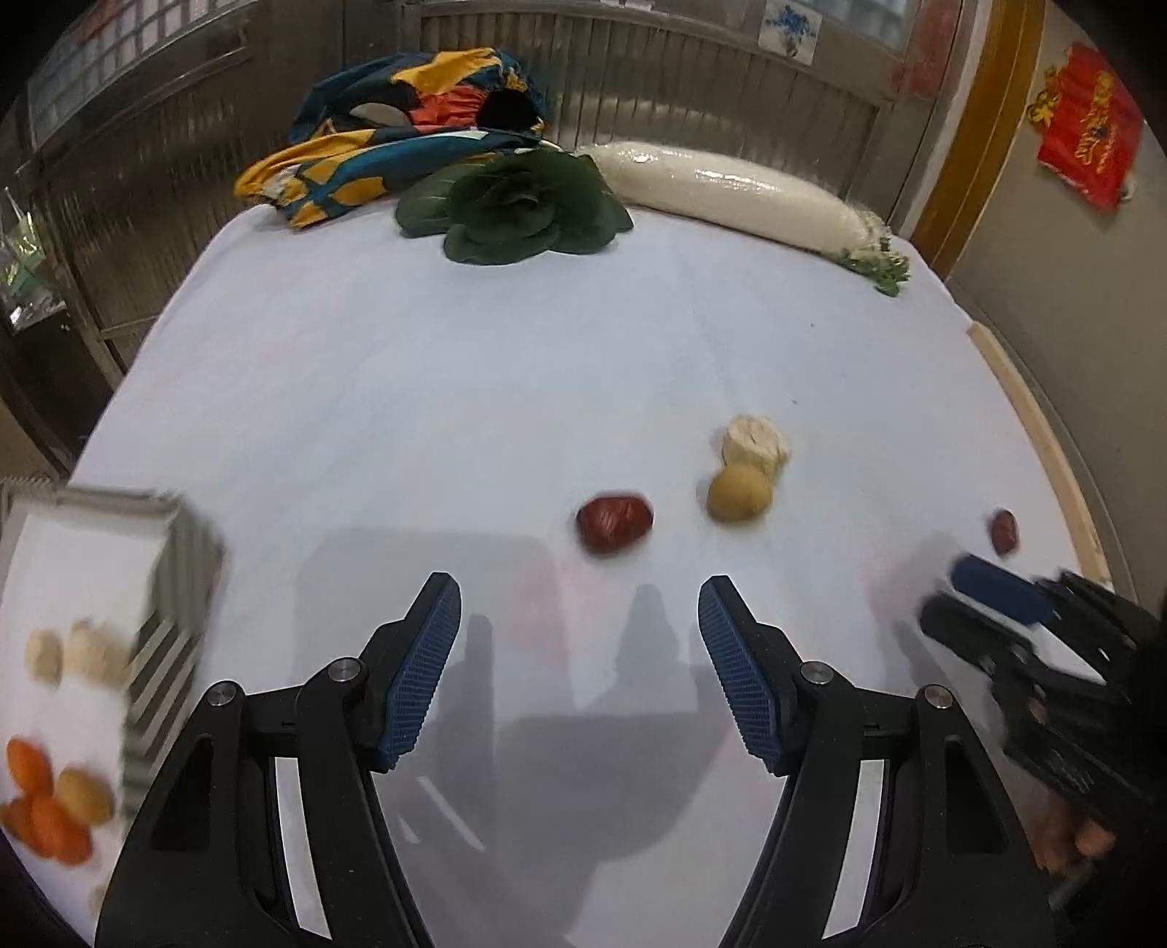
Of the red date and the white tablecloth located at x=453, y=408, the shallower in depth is the red date.
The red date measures 2.8 cm across.
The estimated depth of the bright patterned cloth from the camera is 29.0 cm.
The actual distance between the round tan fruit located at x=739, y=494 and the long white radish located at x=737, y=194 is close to 30.8 cm.
